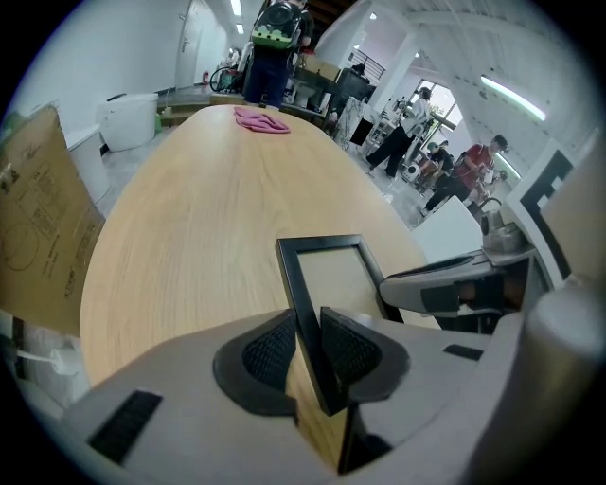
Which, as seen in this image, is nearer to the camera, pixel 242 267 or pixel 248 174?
pixel 242 267

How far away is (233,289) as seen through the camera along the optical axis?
0.10 meters

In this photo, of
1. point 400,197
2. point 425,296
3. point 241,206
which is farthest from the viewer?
point 400,197

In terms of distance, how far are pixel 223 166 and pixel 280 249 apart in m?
0.17

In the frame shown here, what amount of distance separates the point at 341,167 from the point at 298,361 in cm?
38.0

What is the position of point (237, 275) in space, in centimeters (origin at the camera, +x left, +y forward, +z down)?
(5.9, 11.3, 3.1)

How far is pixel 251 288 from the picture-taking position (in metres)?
0.11

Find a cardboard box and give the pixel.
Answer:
(38, 219)

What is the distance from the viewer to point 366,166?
6.388 feet

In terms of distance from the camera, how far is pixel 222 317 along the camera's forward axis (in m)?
0.09

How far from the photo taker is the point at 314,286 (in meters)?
0.13

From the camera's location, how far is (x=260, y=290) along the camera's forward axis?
113 mm

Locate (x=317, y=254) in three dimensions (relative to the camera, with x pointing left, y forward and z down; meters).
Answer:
(-0.012, 0.144, 0.015)

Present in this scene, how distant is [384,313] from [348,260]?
71 millimetres

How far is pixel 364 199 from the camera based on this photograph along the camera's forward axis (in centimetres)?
27.1

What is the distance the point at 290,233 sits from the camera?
158 mm

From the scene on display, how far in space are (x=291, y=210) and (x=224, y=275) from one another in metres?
0.11

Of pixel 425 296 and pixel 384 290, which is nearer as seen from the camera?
pixel 425 296
